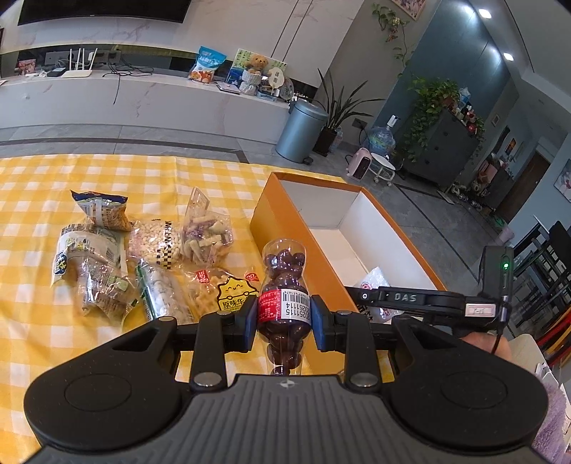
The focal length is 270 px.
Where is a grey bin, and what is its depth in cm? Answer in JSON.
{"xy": [306, 121], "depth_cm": 161.1}
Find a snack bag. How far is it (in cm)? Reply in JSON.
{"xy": [209, 58], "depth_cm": 140.2}
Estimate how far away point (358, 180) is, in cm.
200.1
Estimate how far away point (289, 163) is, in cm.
173.7
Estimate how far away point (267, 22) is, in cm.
136.4
